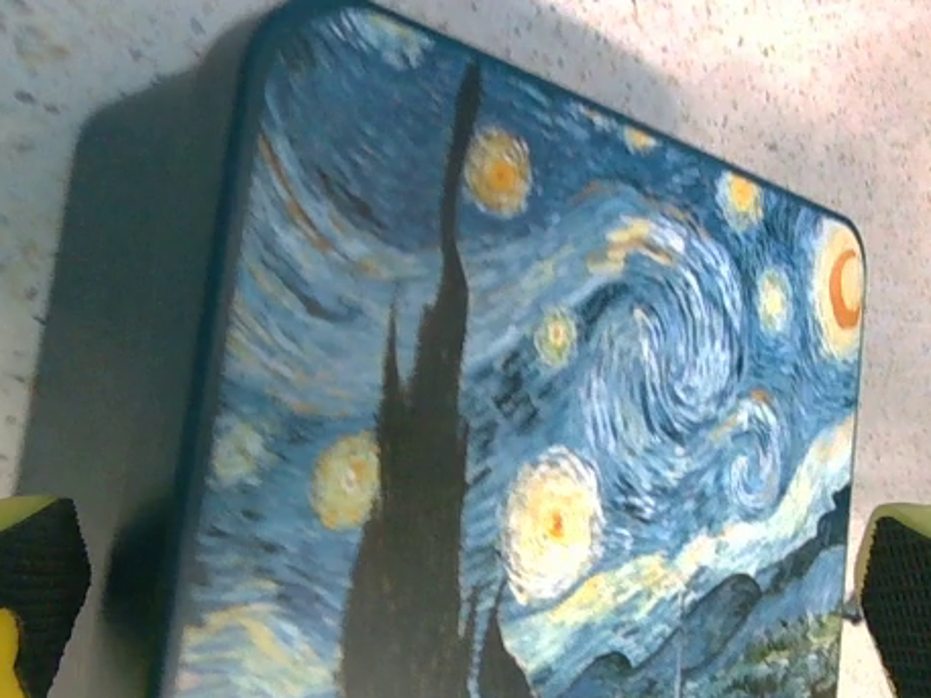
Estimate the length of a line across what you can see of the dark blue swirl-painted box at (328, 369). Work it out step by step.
Physical size ≈ 18.1 cm
Edges: (43, 364), (856, 379)
Size in the image = √((856 − 43)² + (379 − 364)²) = 813 px
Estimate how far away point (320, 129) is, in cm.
9.5
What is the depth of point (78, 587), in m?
0.093
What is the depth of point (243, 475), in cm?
8.8
